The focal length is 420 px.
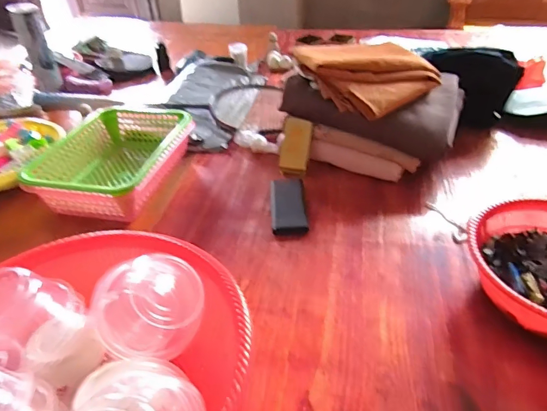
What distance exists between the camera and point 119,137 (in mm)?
941

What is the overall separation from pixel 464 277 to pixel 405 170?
0.266m

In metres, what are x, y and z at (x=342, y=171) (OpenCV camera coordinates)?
(0.141, -0.068, 0.839)

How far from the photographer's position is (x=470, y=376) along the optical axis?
1.629 feet

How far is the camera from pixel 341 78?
0.768 metres

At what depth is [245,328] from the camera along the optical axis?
0.428 metres

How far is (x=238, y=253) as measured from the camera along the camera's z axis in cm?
67.7

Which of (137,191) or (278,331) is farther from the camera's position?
(137,191)

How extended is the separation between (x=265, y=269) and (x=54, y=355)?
300mm

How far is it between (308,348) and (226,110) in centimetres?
69.4

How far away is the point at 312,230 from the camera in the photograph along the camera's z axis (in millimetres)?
707

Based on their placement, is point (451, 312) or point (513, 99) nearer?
point (451, 312)

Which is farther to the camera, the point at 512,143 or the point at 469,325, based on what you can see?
the point at 512,143

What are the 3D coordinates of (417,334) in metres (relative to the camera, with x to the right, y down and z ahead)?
(0.191, 0.172, 0.545)

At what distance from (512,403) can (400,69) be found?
57.8 cm

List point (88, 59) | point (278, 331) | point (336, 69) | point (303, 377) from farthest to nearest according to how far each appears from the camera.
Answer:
1. point (88, 59)
2. point (336, 69)
3. point (278, 331)
4. point (303, 377)

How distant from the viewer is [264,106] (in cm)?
102.9

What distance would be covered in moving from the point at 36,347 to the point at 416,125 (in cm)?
67.1

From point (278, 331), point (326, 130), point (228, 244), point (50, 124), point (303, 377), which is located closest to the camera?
point (303, 377)

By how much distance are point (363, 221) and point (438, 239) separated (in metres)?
0.127

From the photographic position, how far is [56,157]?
79.4 centimetres

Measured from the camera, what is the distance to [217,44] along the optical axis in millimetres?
1632

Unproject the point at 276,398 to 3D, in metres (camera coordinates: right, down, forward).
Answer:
(0.004, 0.226, 0.489)
